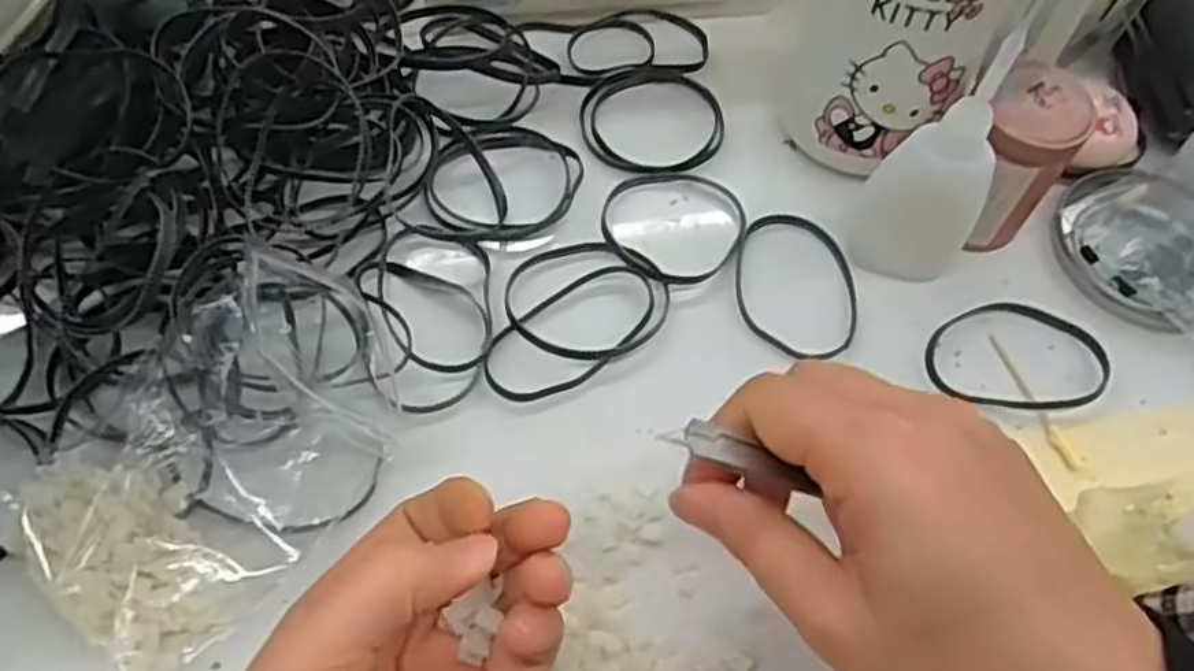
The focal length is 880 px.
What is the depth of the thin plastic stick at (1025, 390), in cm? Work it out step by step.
Edge pixels: (988, 338), (1081, 470)
Real span ≈ 6.1 cm
Span in pixels = √((1081 − 988)² + (470 − 338)²) = 161 px
Distance from the camera = focal length × real span ÷ span in pixels = 880 × 6.1 ÷ 161 = 33.3 cm
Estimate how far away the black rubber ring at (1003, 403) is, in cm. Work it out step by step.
Edge pixels: (925, 344), (1111, 372)
Real span ≈ 7.3 cm
Span in pixels = √((1111 − 925)² + (372 − 344)²) = 188 px
Distance from the camera = focal length × real span ÷ span in pixels = 880 × 7.3 ÷ 188 = 34.2 cm
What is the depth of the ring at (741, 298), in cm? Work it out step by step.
Edge pixels: (795, 214), (795, 358)
Real span ≈ 5.8 cm
Span in pixels = 358 − 214 = 144 px
Distance from the camera = focal length × real span ÷ span in pixels = 880 × 5.8 ÷ 144 = 35.4 cm
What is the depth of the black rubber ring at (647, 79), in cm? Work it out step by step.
Edge pixels: (579, 120), (724, 120)
Real span ≈ 6.6 cm
Span in pixels = 724 − 579 = 145 px
Distance from the camera = focal length × real span ÷ span in pixels = 880 × 6.6 ÷ 145 = 40.1 cm
